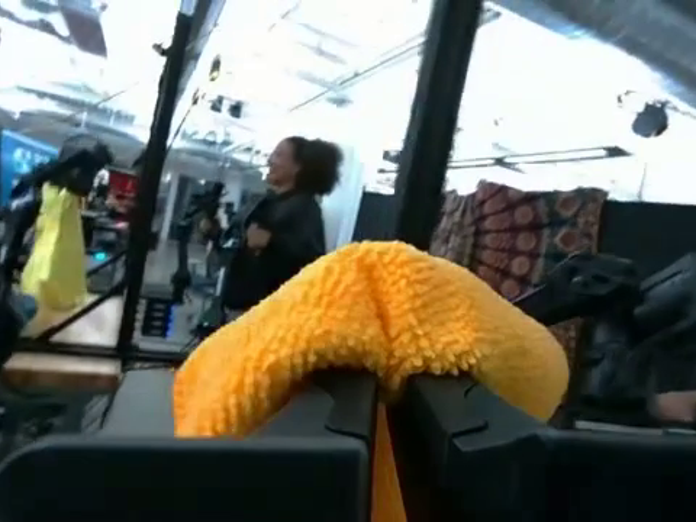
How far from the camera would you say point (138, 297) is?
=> 1.46 m
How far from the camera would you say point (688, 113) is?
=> 3.24 m
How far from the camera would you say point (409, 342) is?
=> 0.08 m
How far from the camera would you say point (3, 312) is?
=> 0.43 m
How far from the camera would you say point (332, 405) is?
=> 0.07 m
